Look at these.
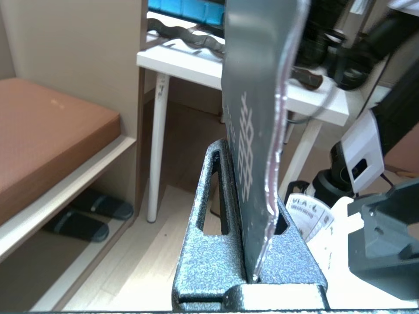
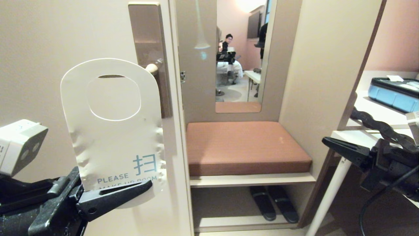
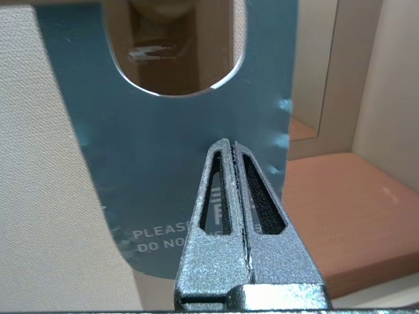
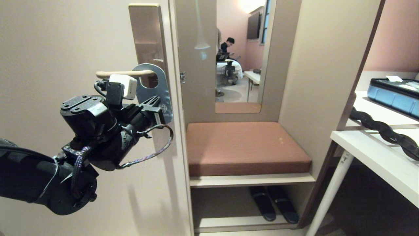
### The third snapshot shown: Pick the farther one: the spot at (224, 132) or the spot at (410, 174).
the spot at (410, 174)

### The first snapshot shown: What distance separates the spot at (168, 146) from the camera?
1.708 m

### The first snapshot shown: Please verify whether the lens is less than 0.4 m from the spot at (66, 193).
no

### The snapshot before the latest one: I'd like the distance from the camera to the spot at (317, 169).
0.915 m

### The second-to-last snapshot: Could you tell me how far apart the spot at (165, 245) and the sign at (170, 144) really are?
0.060 m

